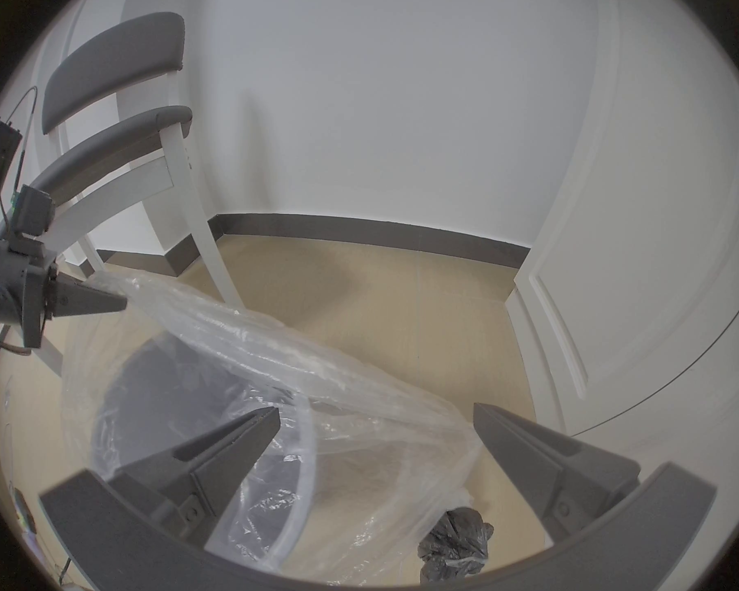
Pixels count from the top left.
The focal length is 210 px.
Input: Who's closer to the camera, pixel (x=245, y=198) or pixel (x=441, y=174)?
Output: pixel (x=441, y=174)
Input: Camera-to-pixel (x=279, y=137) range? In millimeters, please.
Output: 519
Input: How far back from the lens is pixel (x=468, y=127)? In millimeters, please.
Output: 432
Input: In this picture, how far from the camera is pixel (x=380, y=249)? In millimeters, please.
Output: 713
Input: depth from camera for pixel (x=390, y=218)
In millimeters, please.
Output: 664
